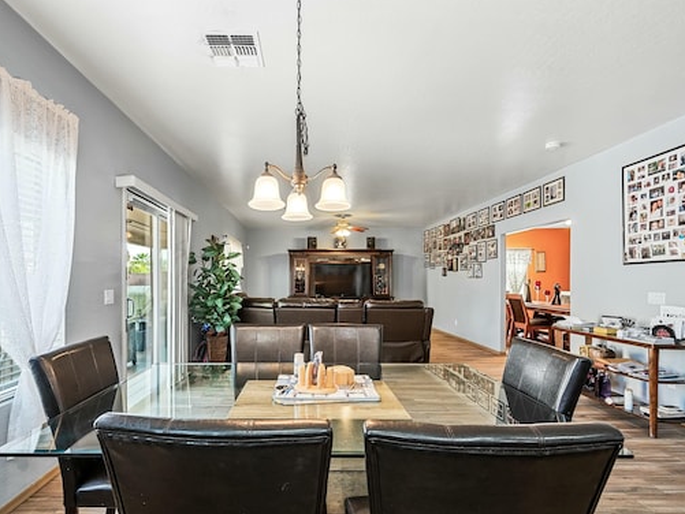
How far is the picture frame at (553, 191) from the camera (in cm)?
507.4
